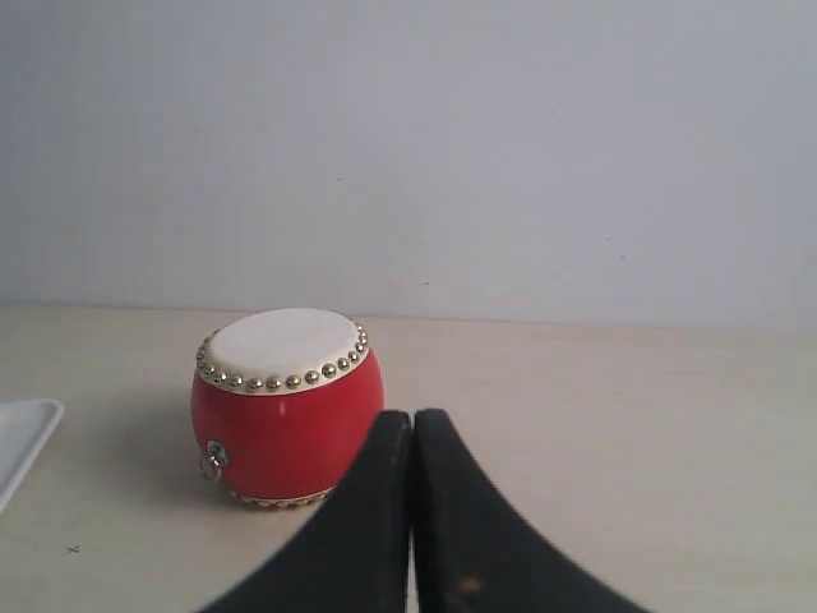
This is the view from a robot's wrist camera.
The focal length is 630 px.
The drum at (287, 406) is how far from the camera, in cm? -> I'd estimate 39.7 cm.
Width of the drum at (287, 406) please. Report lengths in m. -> Around 0.131 m across.
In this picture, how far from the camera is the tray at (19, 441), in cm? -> I'd say 51.5 cm.
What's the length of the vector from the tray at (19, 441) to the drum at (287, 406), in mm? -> About 271 mm.
